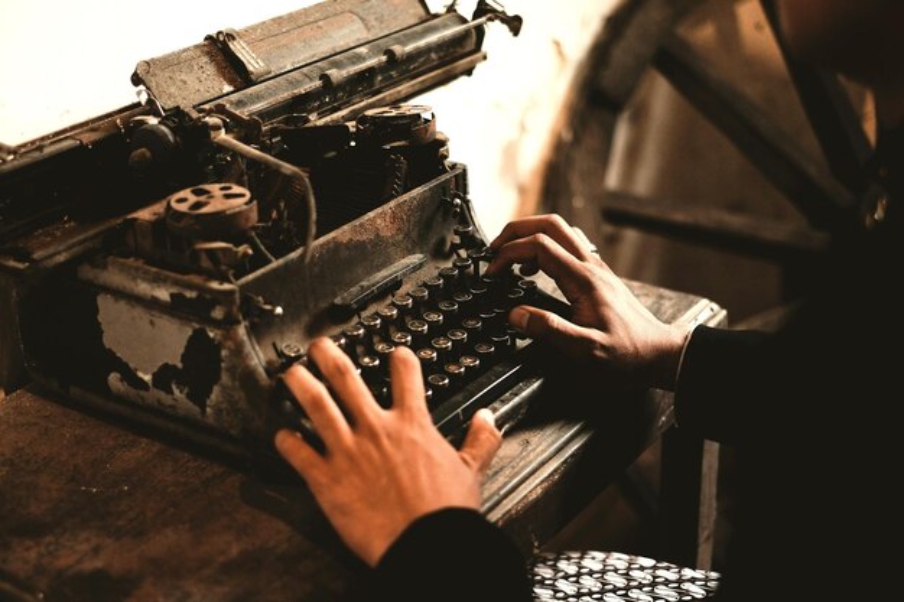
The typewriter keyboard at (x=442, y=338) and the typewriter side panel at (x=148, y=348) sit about 23.3 cm from each other.
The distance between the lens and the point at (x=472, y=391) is 117.9 cm.
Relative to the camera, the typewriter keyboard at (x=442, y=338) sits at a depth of 121.2 cm.
